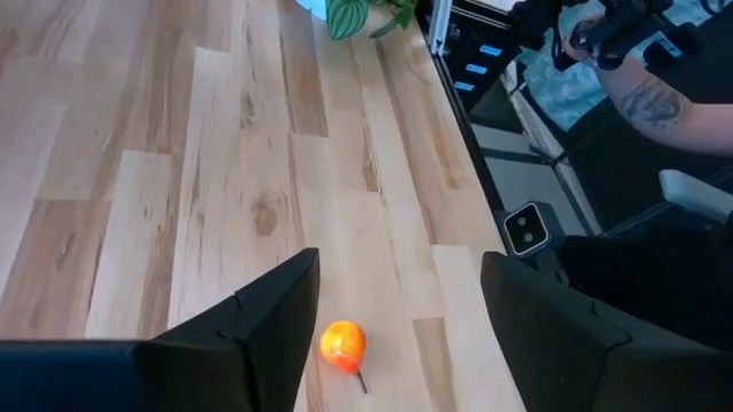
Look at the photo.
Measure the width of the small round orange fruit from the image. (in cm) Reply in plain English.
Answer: To grasp the small round orange fruit, the gripper must open about 3.1 cm.
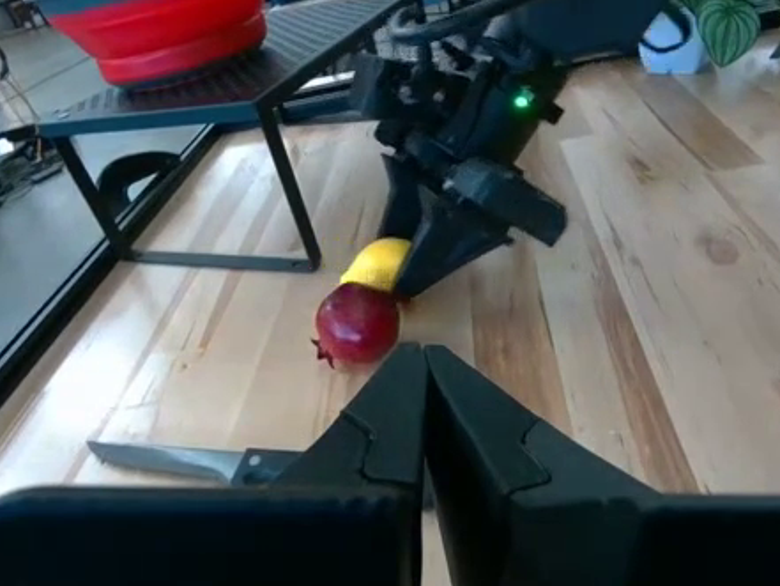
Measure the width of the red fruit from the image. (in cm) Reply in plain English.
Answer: To grasp the red fruit, the gripper must open about 4.7 cm.
